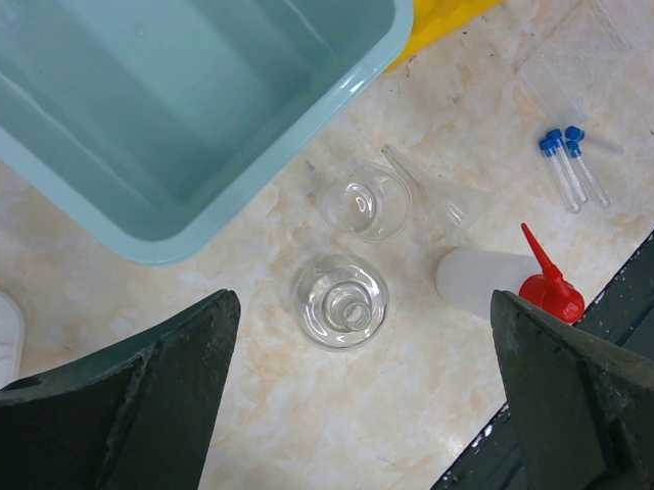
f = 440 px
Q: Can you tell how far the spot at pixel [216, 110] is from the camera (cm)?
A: Around 36.3 centimetres.
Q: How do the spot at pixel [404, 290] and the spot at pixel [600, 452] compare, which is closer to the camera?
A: The spot at pixel [600, 452].
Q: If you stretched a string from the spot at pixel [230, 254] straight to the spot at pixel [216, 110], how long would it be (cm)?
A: Around 11.7 centimetres.
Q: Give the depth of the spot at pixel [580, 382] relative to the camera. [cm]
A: Around 8.3 centimetres.
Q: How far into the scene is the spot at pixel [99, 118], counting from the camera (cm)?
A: Around 34.6 centimetres.
